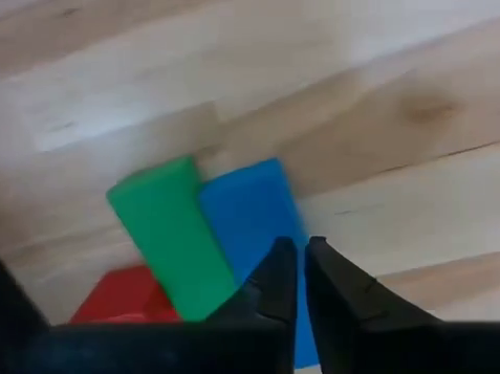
Suppose something hits the blue block near column 247, row 203 on the side opposite the red block near column 128, row 300. Does the blue block near column 247, row 203 move right or left in the image?
left

If I exchange the positions of the red block near column 128, row 300 and the blue block near column 247, row 203, which way does the red block near column 128, row 300 travel in this photo, right or left?
right

A person stands in front of the camera, facing it. Which of their hands, left or right, is farther from the green block near column 154, row 198?
left

